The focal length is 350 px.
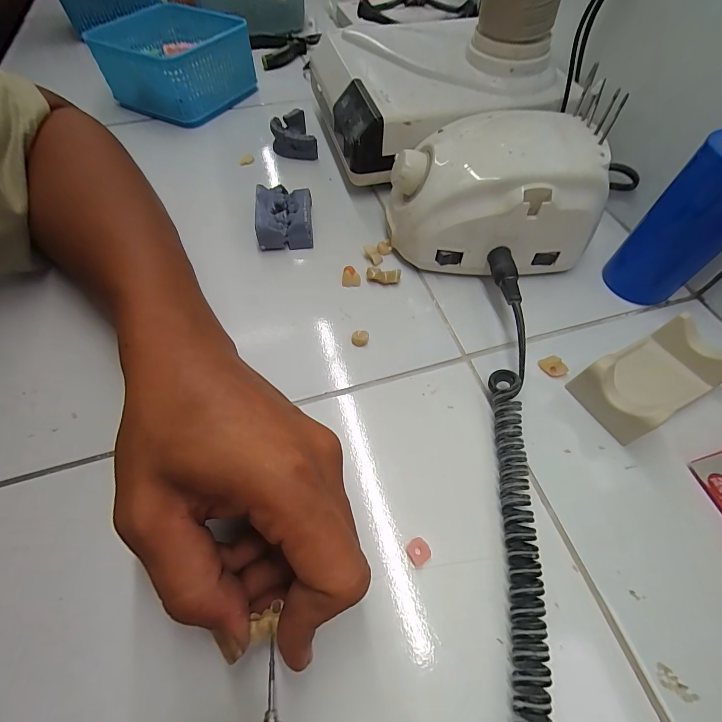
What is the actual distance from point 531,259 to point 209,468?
25.0 cm

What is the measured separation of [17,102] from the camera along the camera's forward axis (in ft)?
0.680

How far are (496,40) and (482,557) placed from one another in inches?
14.49

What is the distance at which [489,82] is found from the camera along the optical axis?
290 millimetres

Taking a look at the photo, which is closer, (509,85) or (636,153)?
(509,85)

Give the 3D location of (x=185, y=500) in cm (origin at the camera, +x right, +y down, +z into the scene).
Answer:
(-6.9, 5.5, 13.9)

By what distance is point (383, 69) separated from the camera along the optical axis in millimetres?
384

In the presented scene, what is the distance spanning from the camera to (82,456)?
203 millimetres

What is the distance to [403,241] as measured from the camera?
0.269m

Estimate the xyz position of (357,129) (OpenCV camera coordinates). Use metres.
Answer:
(-0.003, -0.185, 0.282)

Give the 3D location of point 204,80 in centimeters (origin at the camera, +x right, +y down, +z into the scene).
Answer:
(-15.9, -28.5, 35.9)

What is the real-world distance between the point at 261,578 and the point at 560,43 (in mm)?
436

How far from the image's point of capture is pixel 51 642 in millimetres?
161

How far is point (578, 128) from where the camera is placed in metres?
0.239

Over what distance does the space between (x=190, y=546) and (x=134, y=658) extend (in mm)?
71

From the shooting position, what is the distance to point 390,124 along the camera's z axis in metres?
0.271

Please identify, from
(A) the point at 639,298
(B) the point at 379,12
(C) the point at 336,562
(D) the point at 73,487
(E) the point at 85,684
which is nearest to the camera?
(C) the point at 336,562

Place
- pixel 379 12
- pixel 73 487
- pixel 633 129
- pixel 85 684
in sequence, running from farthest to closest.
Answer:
pixel 379 12
pixel 633 129
pixel 73 487
pixel 85 684

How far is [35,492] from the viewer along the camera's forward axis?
7.62 inches

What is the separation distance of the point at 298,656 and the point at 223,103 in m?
0.485

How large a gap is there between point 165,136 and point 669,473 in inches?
21.32

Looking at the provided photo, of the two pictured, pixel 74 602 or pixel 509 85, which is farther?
pixel 509 85

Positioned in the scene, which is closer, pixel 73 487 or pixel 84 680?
pixel 84 680
